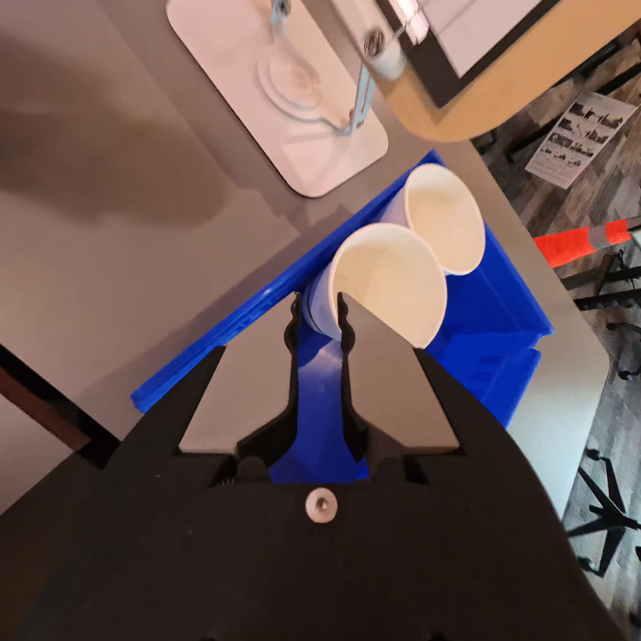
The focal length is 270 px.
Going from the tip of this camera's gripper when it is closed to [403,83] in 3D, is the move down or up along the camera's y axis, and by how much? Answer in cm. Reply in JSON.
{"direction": "up", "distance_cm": 13.2}

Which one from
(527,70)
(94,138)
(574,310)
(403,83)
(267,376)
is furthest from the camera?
(574,310)

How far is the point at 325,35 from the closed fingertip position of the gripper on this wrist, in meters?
0.379

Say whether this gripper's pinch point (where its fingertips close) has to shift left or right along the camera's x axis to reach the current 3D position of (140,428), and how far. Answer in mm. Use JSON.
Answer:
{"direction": "left", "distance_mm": 45}

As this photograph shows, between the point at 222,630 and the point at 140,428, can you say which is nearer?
the point at 222,630

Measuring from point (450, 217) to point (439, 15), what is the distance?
12.3 centimetres

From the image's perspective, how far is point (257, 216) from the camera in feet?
0.873

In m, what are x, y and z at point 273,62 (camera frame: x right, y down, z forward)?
(-0.050, -0.272, 0.284)

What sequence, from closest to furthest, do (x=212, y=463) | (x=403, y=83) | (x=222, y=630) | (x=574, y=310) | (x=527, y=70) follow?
(x=222, y=630) < (x=212, y=463) < (x=527, y=70) < (x=403, y=83) < (x=574, y=310)

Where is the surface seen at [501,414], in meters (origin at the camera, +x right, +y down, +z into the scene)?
(0.152, 0.079, 0.226)

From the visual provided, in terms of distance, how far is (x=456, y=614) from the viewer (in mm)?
38

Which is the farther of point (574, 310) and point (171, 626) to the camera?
point (574, 310)

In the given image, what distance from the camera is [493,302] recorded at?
28.4cm

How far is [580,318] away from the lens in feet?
1.588

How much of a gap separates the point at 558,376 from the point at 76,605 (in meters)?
0.577

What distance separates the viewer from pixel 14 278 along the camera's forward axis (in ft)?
0.615

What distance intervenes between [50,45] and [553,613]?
0.401 meters

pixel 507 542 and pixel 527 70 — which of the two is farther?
pixel 527 70

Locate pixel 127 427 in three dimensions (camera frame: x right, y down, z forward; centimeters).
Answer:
(-14.5, 8.0, 20.2)

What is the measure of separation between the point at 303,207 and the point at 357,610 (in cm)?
29.8

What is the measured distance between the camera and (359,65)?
34.6cm

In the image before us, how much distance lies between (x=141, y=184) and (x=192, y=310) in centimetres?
11.4

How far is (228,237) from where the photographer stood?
0.252 metres

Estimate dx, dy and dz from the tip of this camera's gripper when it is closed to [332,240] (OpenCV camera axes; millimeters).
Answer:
(8, -38, 24)

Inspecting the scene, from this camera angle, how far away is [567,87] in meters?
2.367

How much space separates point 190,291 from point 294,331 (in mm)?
161

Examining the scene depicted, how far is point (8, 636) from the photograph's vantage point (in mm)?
165
